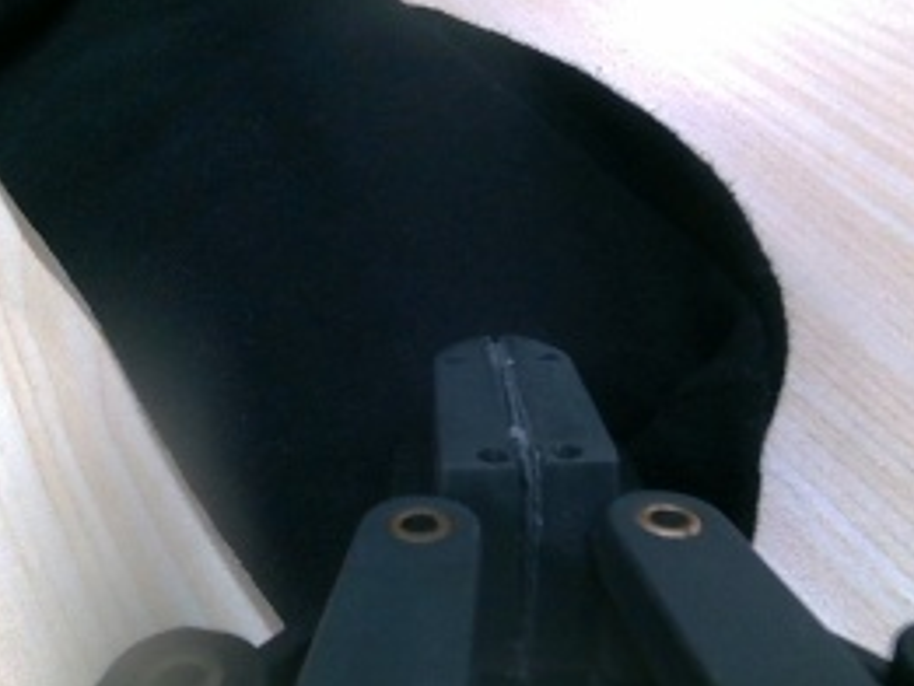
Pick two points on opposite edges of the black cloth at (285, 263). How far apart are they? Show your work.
True size ≈ 9.0 cm
Edges: (131, 377), (557, 63)
Apparent size = √((557 − 131)² + (377 − 63)²) = 529 px
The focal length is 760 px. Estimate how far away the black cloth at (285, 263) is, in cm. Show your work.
Depth = focal length × true size ÷ apparent size = 760 × 9.0 ÷ 529 = 12.9 cm
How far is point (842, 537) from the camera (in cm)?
10.5
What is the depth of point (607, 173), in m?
0.12
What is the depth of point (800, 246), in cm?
12.7
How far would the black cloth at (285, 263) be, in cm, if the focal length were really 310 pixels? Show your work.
Depth = focal length × true size ÷ apparent size = 310 × 9.0 ÷ 529 = 5.3 cm
